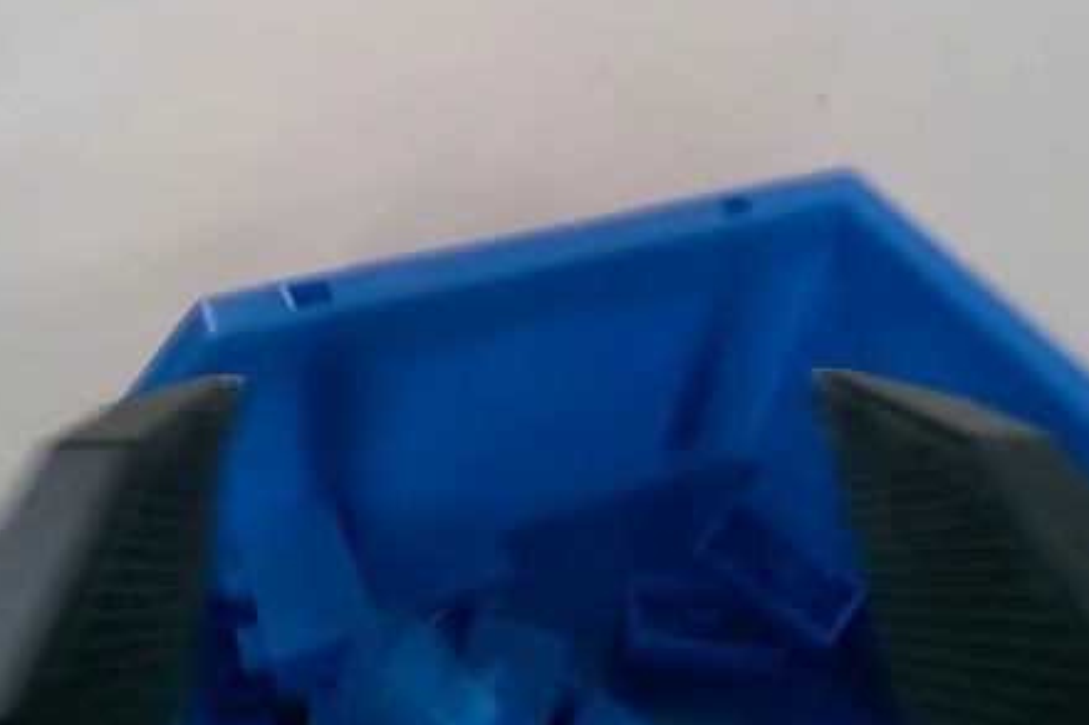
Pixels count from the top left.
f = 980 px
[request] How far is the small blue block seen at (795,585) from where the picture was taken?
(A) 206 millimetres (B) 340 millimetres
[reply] A
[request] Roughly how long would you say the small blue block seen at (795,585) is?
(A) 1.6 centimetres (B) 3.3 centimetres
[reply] B
